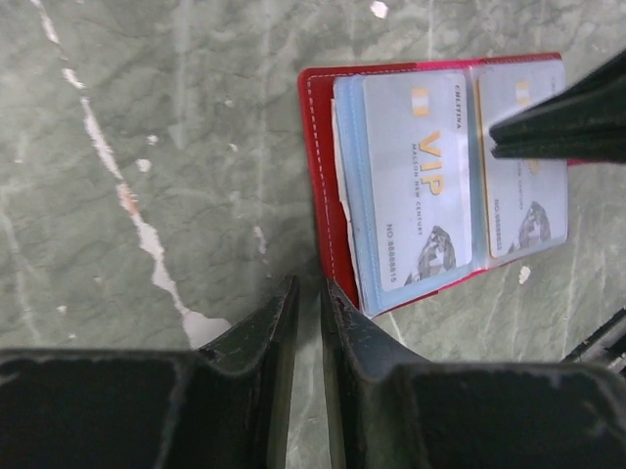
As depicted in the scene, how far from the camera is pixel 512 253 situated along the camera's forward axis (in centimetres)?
18.9

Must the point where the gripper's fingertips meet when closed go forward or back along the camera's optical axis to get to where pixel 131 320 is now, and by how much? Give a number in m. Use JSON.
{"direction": "back", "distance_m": 0.021}

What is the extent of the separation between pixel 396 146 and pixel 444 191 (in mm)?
32

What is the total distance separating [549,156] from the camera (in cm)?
13.1

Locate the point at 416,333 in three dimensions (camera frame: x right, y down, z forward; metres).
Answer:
(0.051, 0.047, 0.186)

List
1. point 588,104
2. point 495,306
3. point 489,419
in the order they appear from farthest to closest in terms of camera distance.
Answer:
point 495,306
point 588,104
point 489,419

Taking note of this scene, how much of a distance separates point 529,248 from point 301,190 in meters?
0.126

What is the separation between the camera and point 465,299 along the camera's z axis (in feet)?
0.648

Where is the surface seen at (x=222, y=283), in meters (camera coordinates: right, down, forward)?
(-0.033, 0.017, 0.141)

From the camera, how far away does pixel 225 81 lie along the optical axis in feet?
0.433

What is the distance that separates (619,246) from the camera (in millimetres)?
257

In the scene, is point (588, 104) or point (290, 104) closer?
point (588, 104)

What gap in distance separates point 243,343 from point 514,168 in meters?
0.159

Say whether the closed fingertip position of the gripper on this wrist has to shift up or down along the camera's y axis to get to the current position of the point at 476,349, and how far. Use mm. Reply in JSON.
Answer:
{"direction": "down", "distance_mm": 42}

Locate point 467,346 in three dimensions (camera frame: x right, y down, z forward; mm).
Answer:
(83, 58, 203)

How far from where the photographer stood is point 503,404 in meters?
0.031

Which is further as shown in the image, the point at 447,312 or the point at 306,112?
the point at 447,312

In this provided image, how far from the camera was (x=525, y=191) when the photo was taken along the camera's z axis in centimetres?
18.6

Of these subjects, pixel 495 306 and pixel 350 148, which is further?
pixel 495 306

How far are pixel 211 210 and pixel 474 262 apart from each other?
4.88 inches

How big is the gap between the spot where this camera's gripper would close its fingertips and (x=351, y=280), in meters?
0.016

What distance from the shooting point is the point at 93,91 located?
11.6 centimetres

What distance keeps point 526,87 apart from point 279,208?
0.131 metres

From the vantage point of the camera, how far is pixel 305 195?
0.494 ft

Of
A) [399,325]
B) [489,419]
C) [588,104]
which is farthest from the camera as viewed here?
[399,325]

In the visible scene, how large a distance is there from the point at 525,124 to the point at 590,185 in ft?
0.460

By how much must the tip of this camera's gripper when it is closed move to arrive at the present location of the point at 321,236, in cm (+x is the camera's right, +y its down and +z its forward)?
(0.2, -1.9, 0.1)
